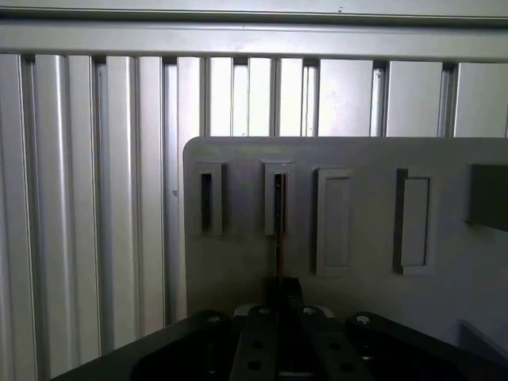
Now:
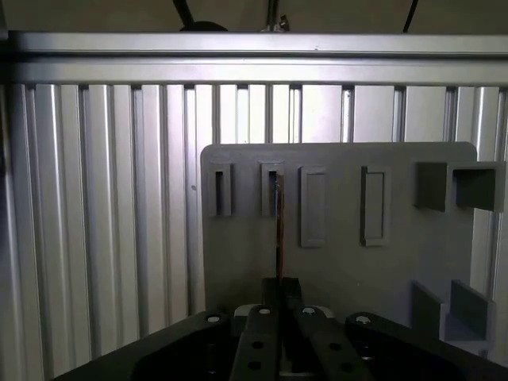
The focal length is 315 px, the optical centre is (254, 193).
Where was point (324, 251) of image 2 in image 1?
[345, 280]
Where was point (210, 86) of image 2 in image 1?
[198, 60]
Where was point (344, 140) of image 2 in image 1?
[374, 132]
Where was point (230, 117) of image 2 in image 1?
[224, 101]
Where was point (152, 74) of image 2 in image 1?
[121, 42]
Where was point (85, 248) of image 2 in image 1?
[30, 270]
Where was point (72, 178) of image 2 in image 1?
[14, 177]
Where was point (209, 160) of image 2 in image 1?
[194, 158]
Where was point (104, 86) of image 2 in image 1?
[56, 57]
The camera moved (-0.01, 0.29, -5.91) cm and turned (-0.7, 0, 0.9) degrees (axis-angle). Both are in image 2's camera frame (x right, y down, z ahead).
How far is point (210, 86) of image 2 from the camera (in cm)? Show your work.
Same point in image 1: (198, 60)
Lens distortion: small
Without the rotation = (198, 60) rotated by (0.7, 0, -0.9) degrees = (196, 56)
Parallax in y = 56 - 86 = -30 px
Pixels from centre = 56 - 193 = -137 px
Depth = (focal length · move down - pixels from centre · move ahead) / parallax = (315 · 0.29 - (-137) · (-5.91)) / (-30) = (91.35 - 809.67) / (-30) = -718.32 / (-30) = 23.9 cm
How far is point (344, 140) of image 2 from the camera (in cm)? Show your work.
Same point in image 1: (374, 132)
Lens distortion: small
Without the rotation = (374, 132) rotated by (0.7, 0, -0.9) degrees = (373, 126)
Parallax in x = 373 - 344 = 29 px
Pixels from centre = 373 - 254 = 119 px
Depth = (focal length · move right - pixels from centre · move ahead) / parallax = (315 · (-0.01) - 119 · (-5.91)) / 29 = (-3.15 - (-703.29)) / 29 = 700.14 / 29 = 24.1 cm
